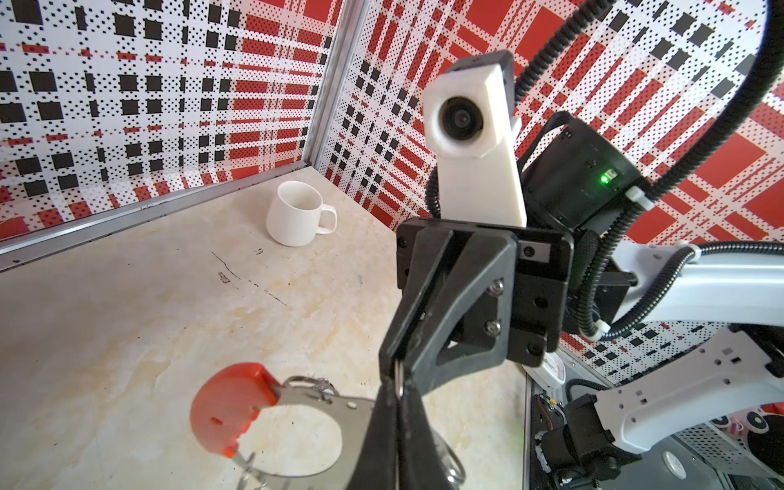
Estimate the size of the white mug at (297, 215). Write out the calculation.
Physical size ~ 13.6 cm
Endpoints: (271, 204), (334, 230)
Size in pixels = sqrt((334 - 271)**2 + (230 - 204)**2) = 68 px
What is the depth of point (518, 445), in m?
0.473
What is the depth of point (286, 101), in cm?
61.6
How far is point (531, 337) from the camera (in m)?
0.148
